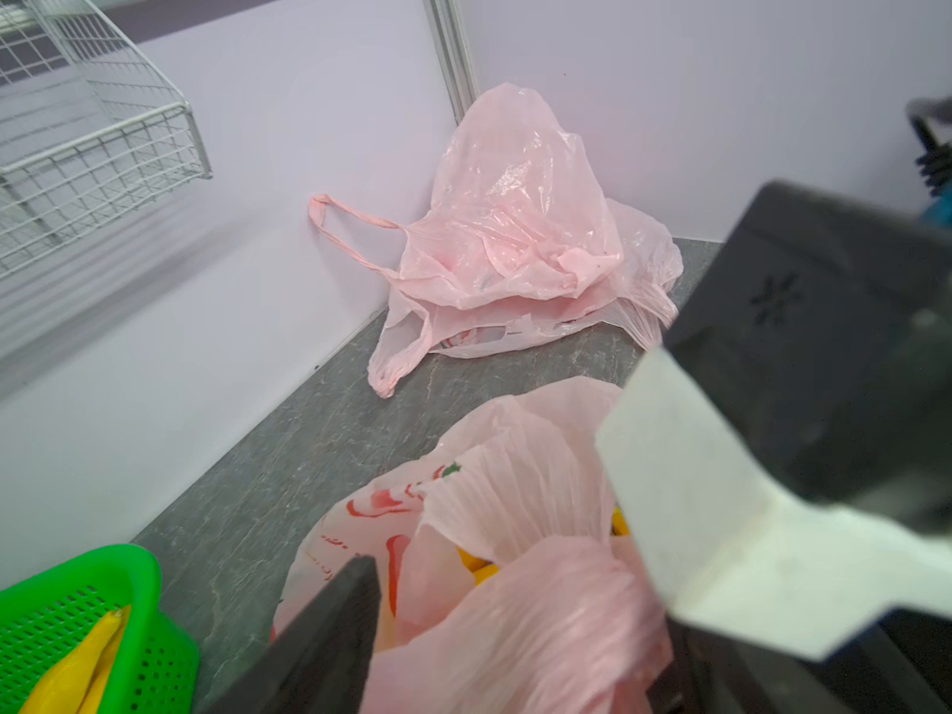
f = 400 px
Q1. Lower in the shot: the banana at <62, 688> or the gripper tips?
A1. the banana at <62, 688>

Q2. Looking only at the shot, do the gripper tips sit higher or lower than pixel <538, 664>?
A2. higher

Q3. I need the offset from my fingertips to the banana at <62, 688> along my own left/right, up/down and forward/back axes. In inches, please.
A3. left by 11.6 / down by 8.4 / forward by 3.1

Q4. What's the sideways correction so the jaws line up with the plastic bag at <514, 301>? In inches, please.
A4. right by 0.1

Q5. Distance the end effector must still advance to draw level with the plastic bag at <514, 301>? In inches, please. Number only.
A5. 14.9

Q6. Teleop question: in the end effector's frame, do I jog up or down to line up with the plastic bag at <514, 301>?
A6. down

